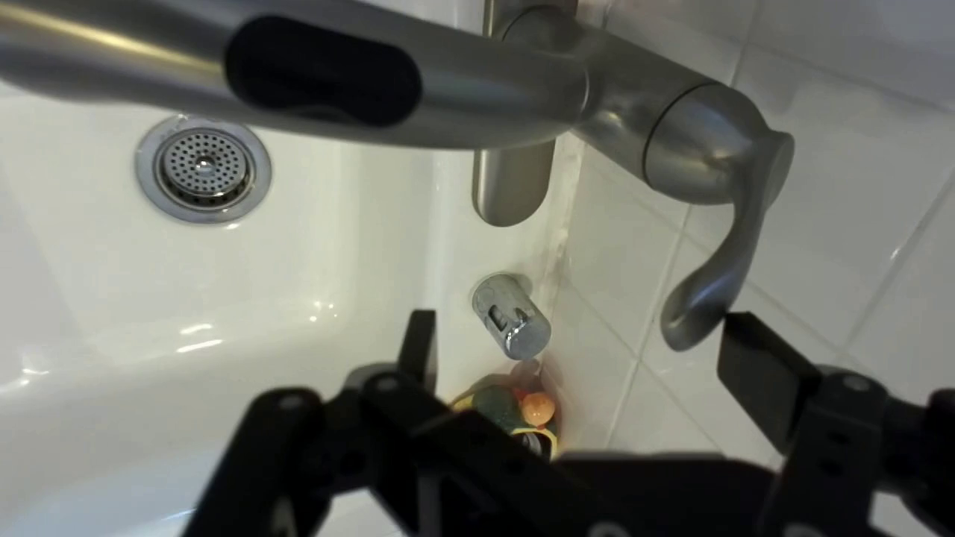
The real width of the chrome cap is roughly 0.043 m.
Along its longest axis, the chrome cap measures 0.078 m.
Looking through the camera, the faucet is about 0.153 m away.
